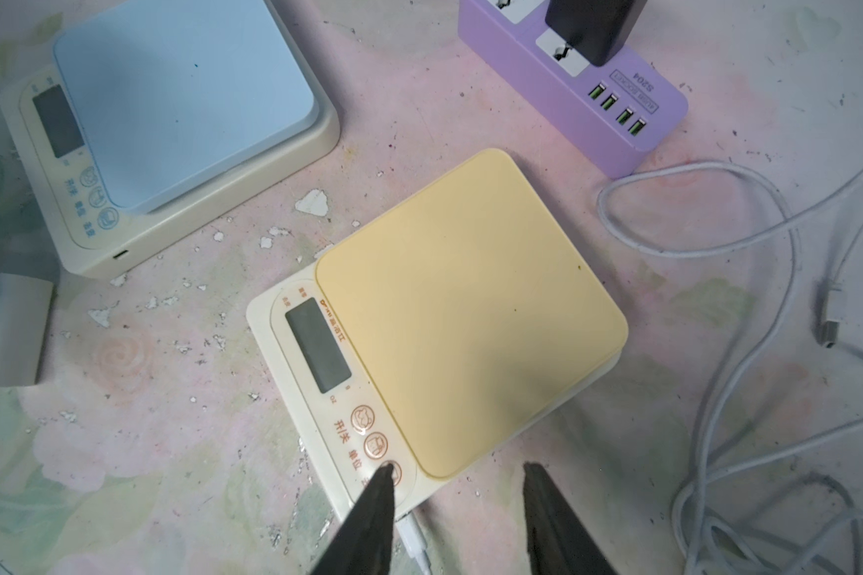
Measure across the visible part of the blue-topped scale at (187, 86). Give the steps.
Physical span ≈ 12.5 cm
Opposite edges: (83, 134), (280, 31)
Span in pixels = √((280 - 83)² + (134 - 31)²) = 222 px
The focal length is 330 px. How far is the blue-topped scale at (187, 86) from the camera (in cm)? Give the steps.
Depth = focal length · physical span / span in pixels = 330 · 12.5 / 222 = 18.6 cm
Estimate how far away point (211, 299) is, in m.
0.208
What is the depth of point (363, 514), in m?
0.075
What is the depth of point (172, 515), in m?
0.185
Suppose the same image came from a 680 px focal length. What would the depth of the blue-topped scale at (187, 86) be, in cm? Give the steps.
Depth = focal length · physical span / span in pixels = 680 · 12.5 / 222 = 38.3 cm
